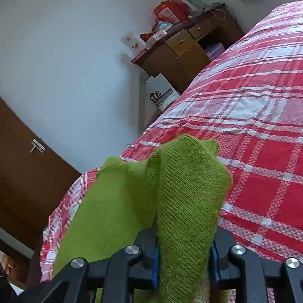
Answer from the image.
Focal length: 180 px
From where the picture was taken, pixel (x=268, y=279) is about 0.05 m away.
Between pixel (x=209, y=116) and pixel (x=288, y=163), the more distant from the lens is pixel (x=209, y=116).
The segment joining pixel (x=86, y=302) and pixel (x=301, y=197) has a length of 0.14 m.
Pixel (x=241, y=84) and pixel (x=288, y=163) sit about 0.17 m from each other.
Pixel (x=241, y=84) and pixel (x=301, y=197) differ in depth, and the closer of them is pixel (x=301, y=197).
